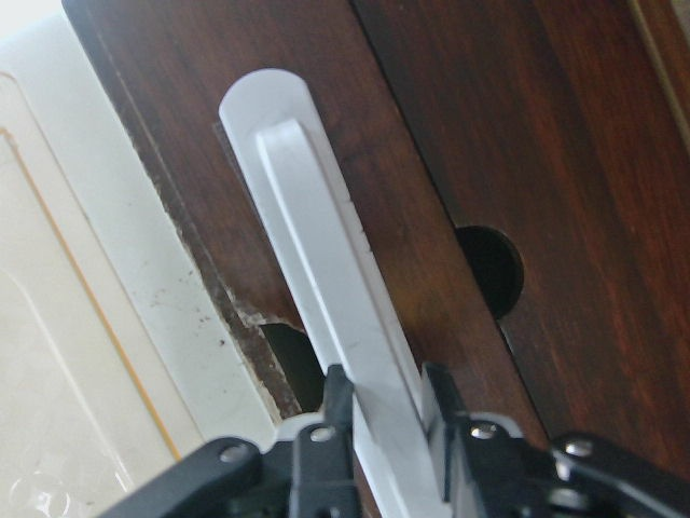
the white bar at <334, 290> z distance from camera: 15.0 centimeters
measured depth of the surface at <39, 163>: 18.4 centimeters
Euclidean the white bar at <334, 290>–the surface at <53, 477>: 14.0 centimeters
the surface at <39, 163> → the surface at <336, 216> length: 11.7 centimeters
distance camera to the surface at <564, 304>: 19.7 centimeters
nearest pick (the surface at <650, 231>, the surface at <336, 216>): the surface at <336, 216>
